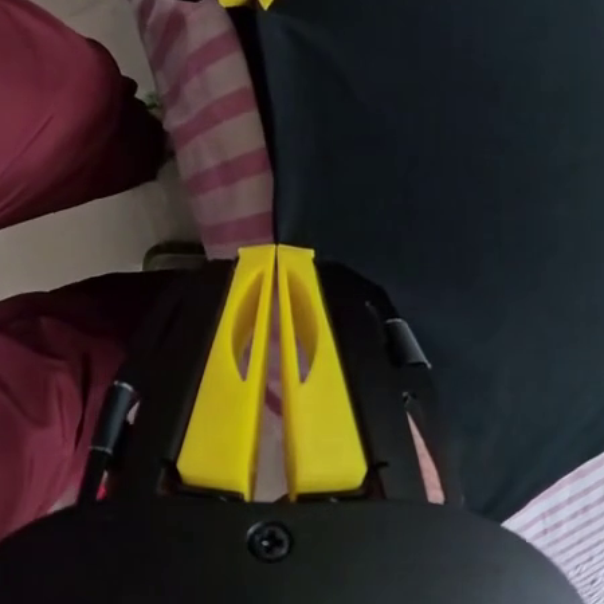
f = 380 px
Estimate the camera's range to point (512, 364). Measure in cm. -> Roughly 24.1 cm from the viewpoint.
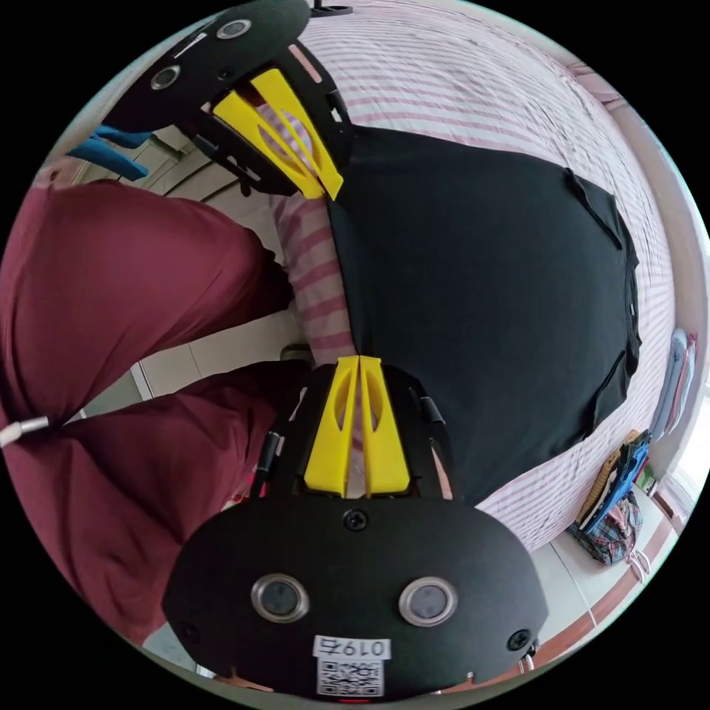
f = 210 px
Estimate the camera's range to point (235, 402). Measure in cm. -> Roughly 31.7 cm from the viewpoint.
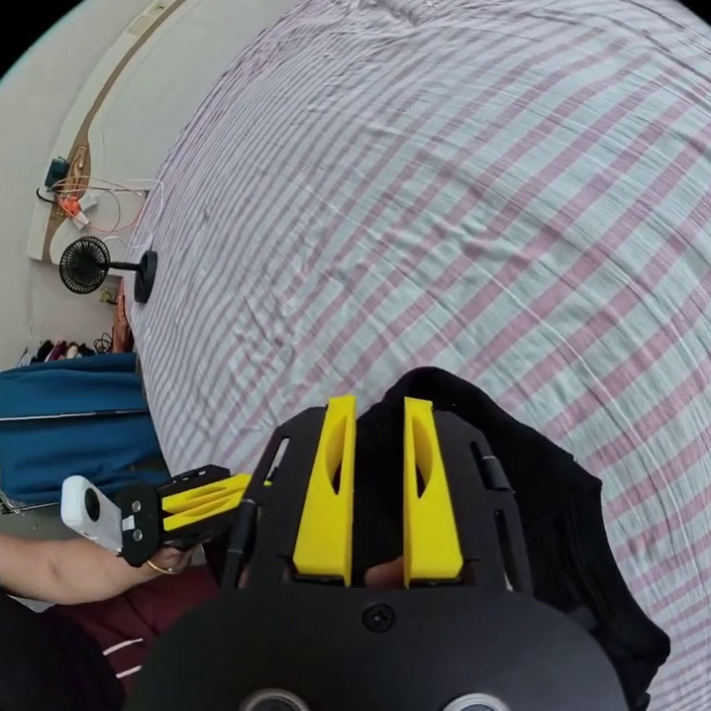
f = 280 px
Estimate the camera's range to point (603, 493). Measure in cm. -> Roughly 12.3 cm from the viewpoint.
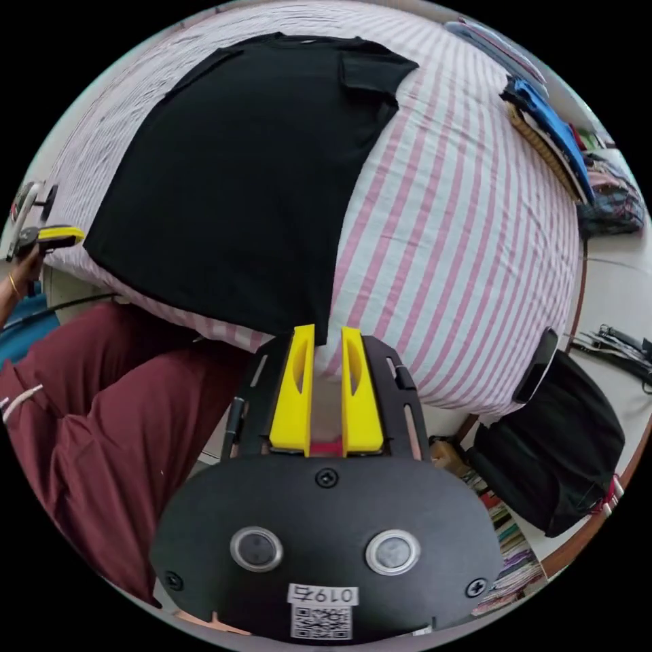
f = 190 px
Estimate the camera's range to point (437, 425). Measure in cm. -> Roughly 104.9 cm from the viewpoint.
